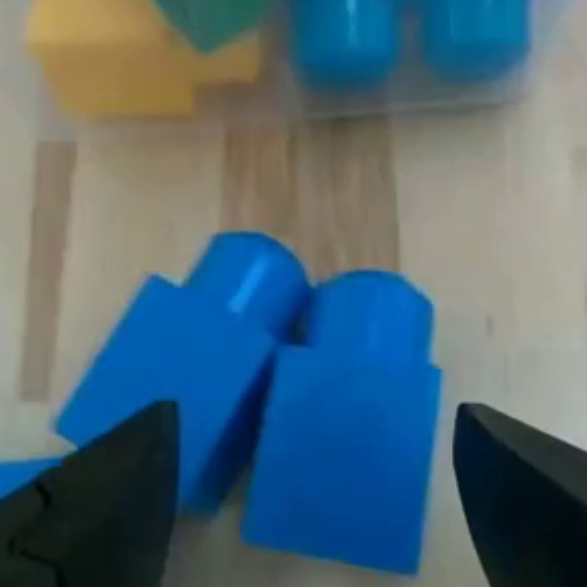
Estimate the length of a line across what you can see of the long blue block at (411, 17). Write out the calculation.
Physical size ~ 5.6 cm
Opposite edges: (292, 17), (530, 17)
Size in pixels = 530 - 292 = 238 px
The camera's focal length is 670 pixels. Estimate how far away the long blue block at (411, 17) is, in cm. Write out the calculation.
Depth = focal length * physical size / size in pixels = 670 * 5.6 / 238 = 15.8 cm
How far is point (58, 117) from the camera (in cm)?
19.6
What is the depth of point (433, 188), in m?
0.168
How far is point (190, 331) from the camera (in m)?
0.132
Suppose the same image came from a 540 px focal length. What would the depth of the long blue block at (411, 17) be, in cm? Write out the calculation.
Depth = focal length * physical size / size in pixels = 540 * 5.6 / 238 = 12.7 cm
